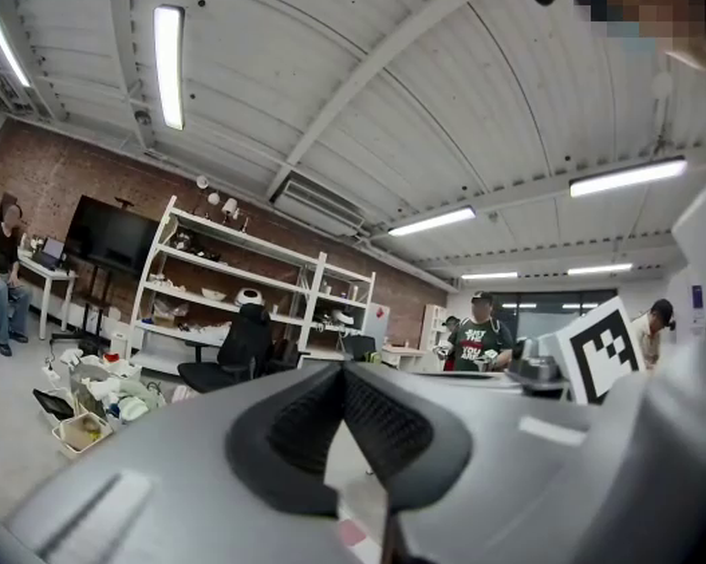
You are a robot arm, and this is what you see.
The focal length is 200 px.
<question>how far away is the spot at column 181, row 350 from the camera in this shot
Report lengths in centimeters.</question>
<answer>Close to 196.1 centimeters.</answer>
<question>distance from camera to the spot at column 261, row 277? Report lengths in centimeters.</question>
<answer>213.0 centimeters.</answer>
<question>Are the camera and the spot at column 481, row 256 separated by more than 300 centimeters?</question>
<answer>Yes.</answer>
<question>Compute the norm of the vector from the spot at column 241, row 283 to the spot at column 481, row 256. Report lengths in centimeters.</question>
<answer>That's roughly 418.4 centimeters.</answer>
